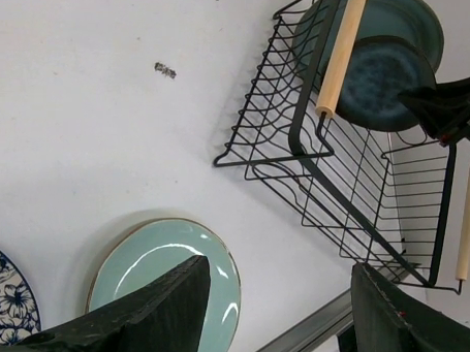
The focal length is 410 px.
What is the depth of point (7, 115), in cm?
34.9
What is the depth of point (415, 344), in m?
0.072
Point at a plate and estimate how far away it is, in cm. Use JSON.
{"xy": [160, 244], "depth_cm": 44.6}
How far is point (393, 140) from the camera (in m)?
0.885
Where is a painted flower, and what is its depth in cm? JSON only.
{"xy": [18, 302], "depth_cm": 33.6}
